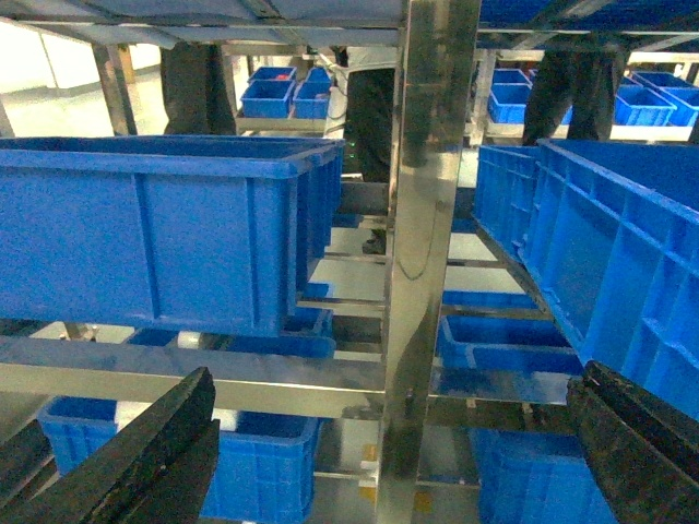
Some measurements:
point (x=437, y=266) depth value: 325 millimetres
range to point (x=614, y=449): 88 millimetres
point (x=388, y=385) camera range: 389 millimetres
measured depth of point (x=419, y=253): 321 millimetres
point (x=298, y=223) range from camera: 499 millimetres
